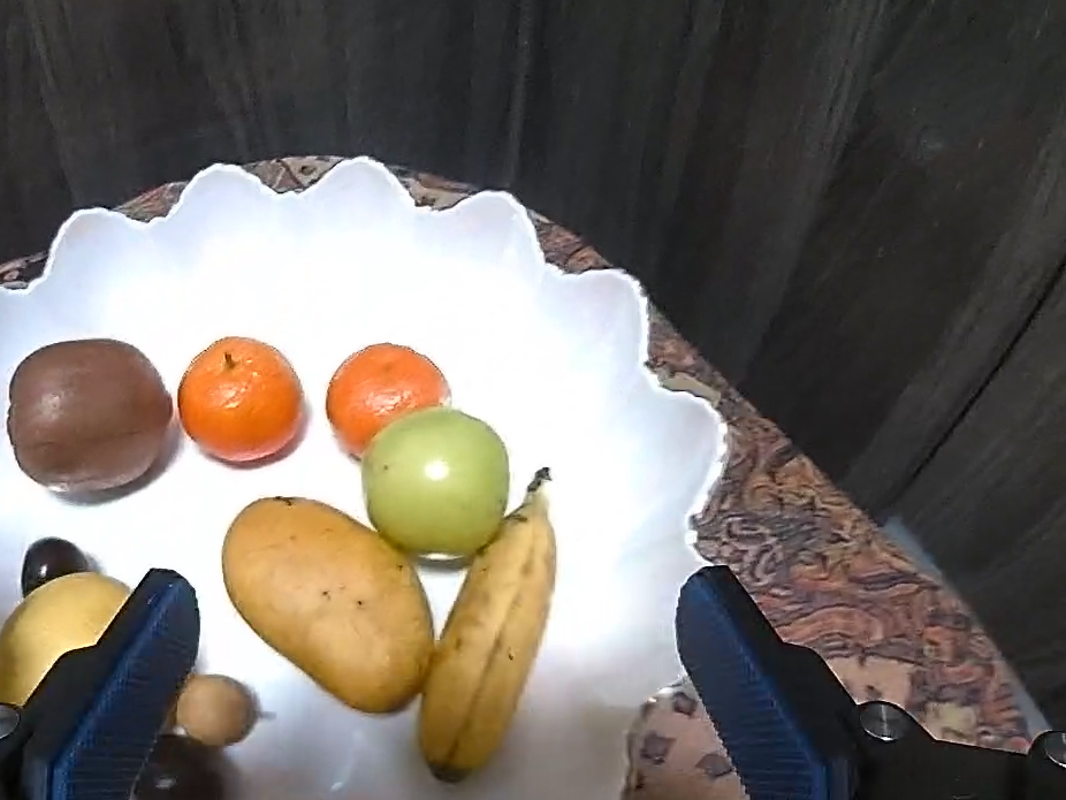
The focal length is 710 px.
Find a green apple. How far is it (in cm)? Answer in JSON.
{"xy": [435, 478], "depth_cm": 20.9}
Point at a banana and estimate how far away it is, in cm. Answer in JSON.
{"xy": [490, 646], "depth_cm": 19.0}
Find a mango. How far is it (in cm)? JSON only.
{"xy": [326, 602], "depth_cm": 19.5}
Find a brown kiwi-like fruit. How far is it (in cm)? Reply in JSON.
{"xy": [89, 412], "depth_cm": 22.4}
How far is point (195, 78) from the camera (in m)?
0.398
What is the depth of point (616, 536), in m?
0.219
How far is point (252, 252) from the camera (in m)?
0.294
